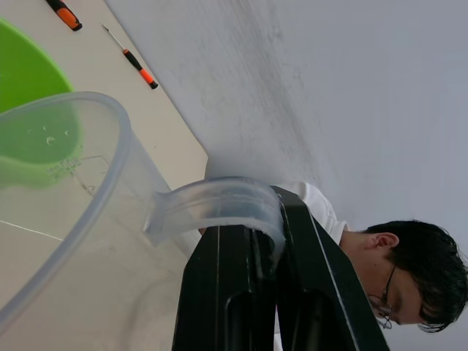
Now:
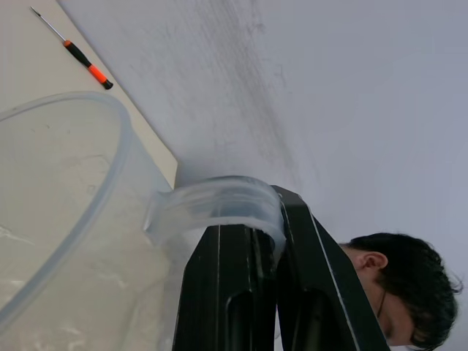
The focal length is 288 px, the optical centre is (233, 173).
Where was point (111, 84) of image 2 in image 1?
[156, 85]
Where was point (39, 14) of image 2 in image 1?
[108, 30]
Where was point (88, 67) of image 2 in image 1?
[140, 70]
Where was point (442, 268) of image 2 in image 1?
[454, 249]
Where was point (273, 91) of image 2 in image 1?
[292, 91]
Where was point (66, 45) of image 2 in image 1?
[125, 53]
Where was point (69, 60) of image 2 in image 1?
[126, 64]
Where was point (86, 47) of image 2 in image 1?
[138, 56]
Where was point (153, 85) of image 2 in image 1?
[189, 88]
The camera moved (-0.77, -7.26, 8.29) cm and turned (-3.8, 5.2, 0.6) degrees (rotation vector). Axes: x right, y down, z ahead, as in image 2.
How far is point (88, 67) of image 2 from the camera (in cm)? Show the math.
In image 1: (140, 70)
Lens distortion: small
Without the rotation = (140, 70) rotated by (3.8, -5.2, -0.6) degrees = (106, 45)
Parallax in y = 45 - 67 = -22 px
Pixels from centre = 45 - 173 = -128 px
Depth = (focal length * move down - pixels from centre * move ahead) / parallax = (288 * (-7.26) - (-128) * 8.29) / (-22) = (-2090.88 - (-1061.12)) / (-22) = -1029.76 / (-22) = 46.8 cm
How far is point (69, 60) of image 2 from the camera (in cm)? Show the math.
In image 1: (126, 64)
Lens distortion: small
Without the rotation = (126, 64) rotated by (3.8, -5.2, -0.6) degrees = (90, 38)
Parallax in y = 38 - 60 = -22 px
Pixels from centre = 38 - 173 = -135 px
Depth = (focal length * move down - pixels from centre * move ahead) / parallax = (288 * (-7.26) - (-135) * 8.29) / (-22) = (-2090.88 - (-1119.15)) / (-22) = -971.73 / (-22) = 44.2 cm
